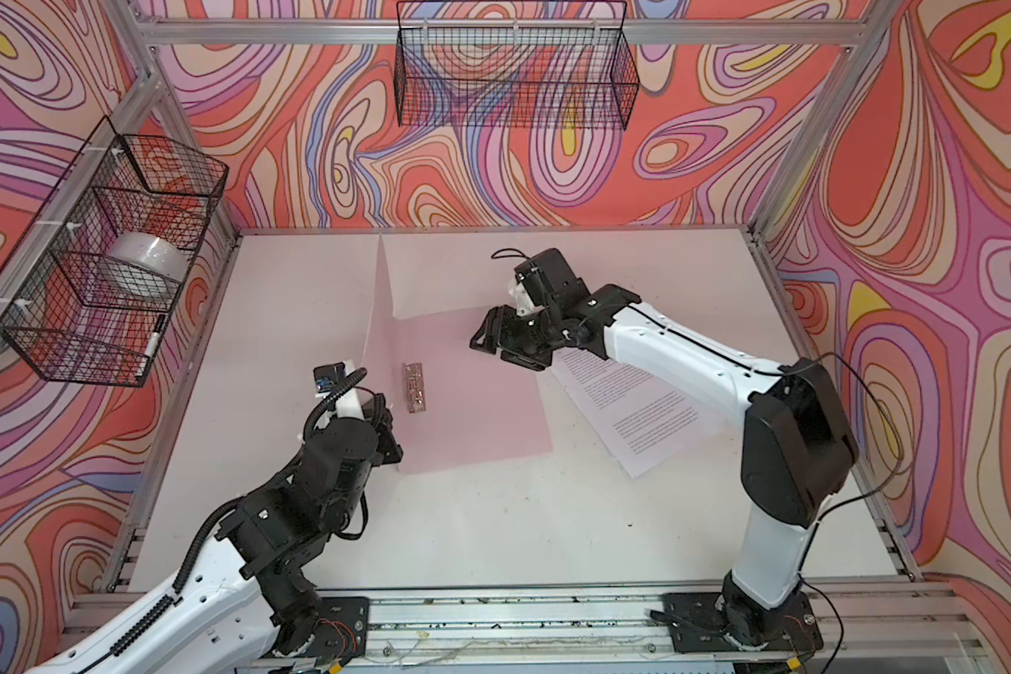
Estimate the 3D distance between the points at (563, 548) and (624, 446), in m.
0.19
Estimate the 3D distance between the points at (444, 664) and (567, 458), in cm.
33.9
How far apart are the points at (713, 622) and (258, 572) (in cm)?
60.2
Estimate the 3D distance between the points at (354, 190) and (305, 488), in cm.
76.1
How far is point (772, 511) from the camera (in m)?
0.52
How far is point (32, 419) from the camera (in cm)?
70.9
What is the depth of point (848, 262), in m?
0.99
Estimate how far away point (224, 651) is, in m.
0.58
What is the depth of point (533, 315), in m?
0.77
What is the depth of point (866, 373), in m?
0.95
